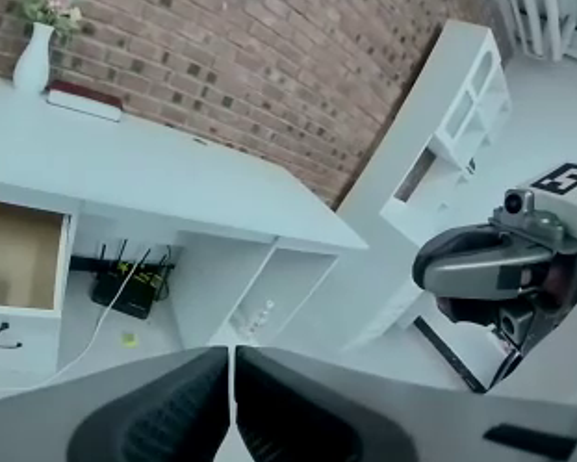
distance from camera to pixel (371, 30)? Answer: 133.3 cm
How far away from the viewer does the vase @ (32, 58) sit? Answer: 53.4 cm
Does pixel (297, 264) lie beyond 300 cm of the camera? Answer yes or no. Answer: no
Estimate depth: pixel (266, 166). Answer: 133.5 cm
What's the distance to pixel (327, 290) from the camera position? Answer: 190.1 cm
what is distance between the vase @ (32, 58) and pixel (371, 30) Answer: 157.5 cm
